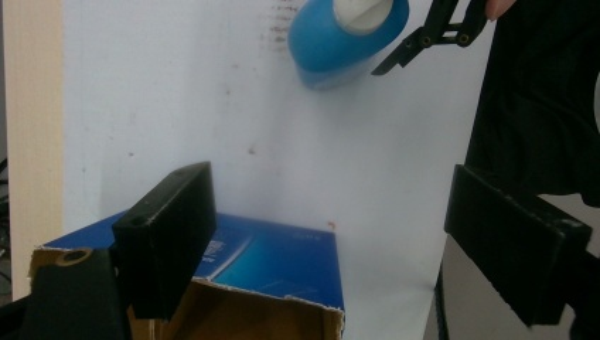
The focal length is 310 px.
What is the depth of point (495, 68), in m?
0.465
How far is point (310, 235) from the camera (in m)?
0.368
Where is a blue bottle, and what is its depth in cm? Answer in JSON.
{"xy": [343, 30], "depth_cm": 18.5}
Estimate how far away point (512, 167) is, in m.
0.457
